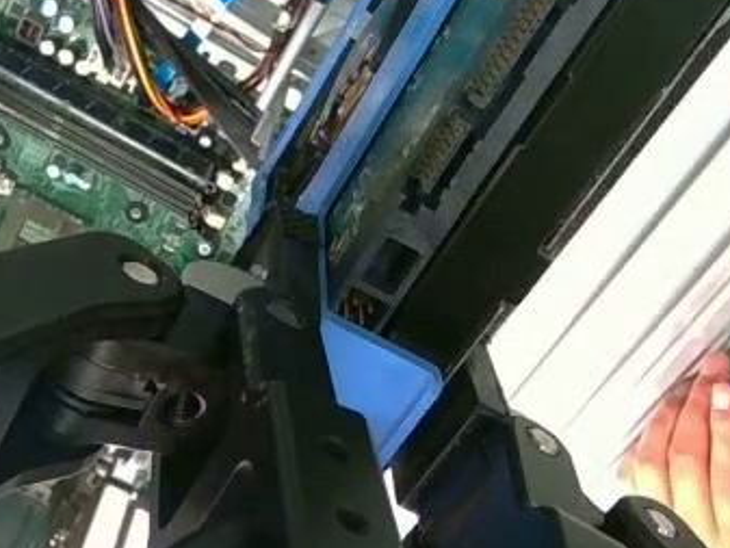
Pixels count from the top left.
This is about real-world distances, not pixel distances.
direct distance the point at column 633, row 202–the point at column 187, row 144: 23.0 cm.
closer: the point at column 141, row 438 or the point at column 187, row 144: The point at column 141, row 438.
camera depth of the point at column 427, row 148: 12.4 cm.
